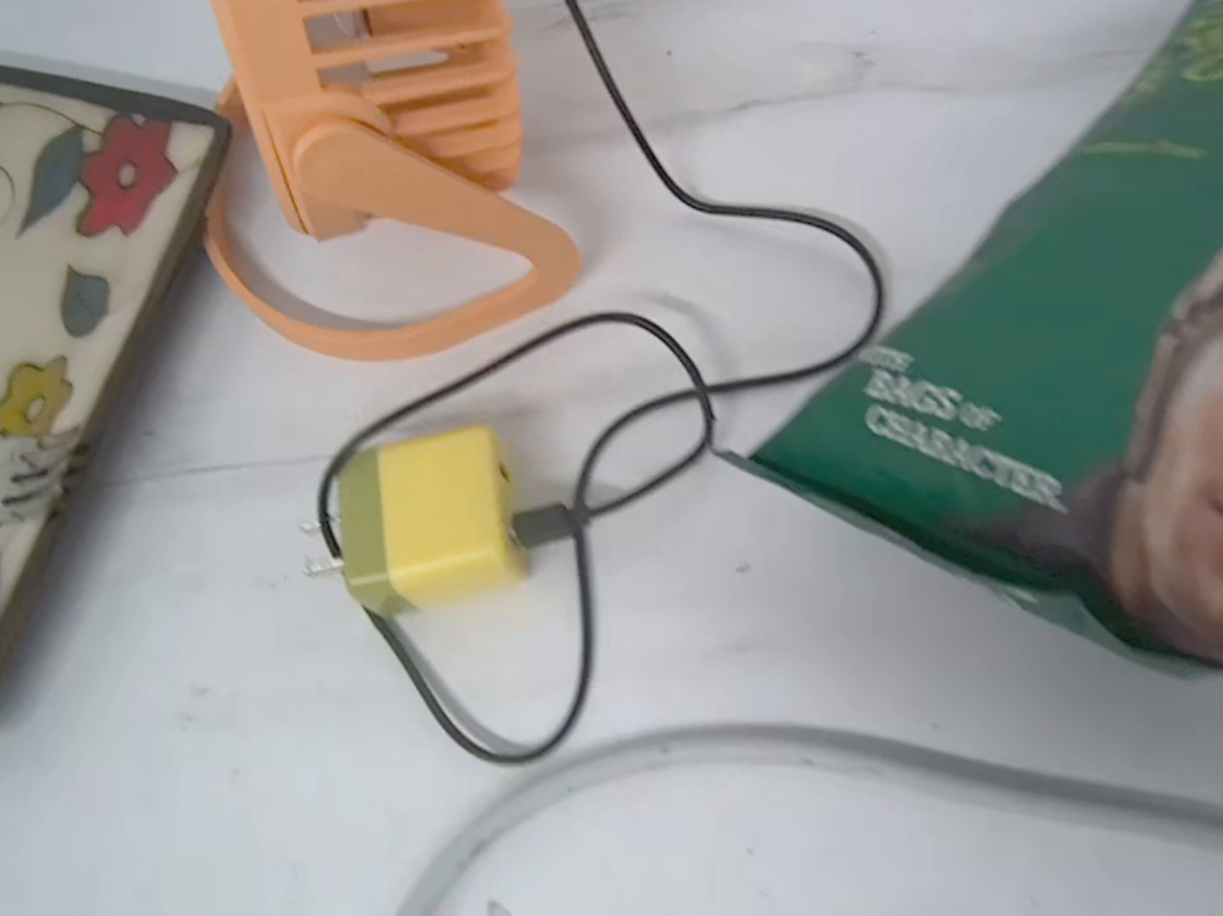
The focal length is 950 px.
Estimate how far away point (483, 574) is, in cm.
25.8
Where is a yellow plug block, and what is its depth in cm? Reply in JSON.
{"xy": [422, 491], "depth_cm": 25.6}
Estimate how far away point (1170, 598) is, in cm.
16.2
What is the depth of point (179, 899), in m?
0.263
